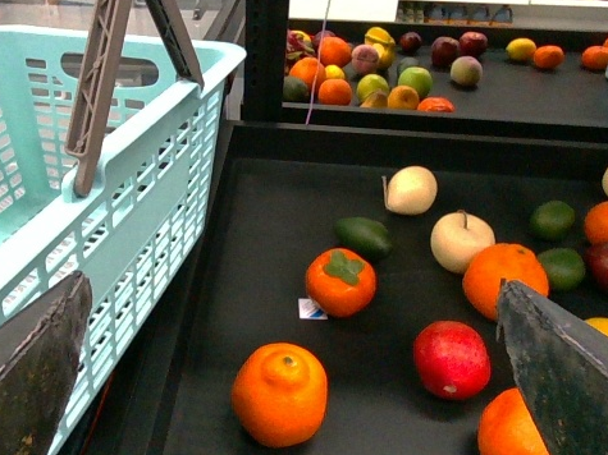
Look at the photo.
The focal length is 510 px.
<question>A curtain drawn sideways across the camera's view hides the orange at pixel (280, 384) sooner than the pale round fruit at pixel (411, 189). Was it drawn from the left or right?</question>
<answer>Left.</answer>
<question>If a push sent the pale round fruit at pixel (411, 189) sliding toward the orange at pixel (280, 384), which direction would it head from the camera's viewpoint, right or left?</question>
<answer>Left.</answer>
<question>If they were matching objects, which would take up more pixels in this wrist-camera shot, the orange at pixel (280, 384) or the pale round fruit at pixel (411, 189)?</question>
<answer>The orange.</answer>
